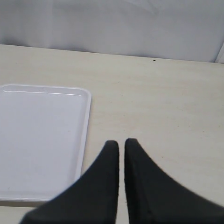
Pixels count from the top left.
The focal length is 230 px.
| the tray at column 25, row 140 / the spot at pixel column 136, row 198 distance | 33.9 centimeters. |
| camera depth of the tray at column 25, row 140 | 37.7 centimeters. |
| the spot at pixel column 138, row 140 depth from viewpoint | 39.0 centimeters. |
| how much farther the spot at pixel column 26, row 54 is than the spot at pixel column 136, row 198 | 57.1 centimeters. |
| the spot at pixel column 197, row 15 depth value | 57.6 centimeters. |
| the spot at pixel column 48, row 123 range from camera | 41.4 centimeters. |
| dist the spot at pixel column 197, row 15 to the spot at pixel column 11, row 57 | 49.8 centimeters. |
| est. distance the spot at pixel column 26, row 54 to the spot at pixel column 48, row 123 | 32.0 centimeters. |
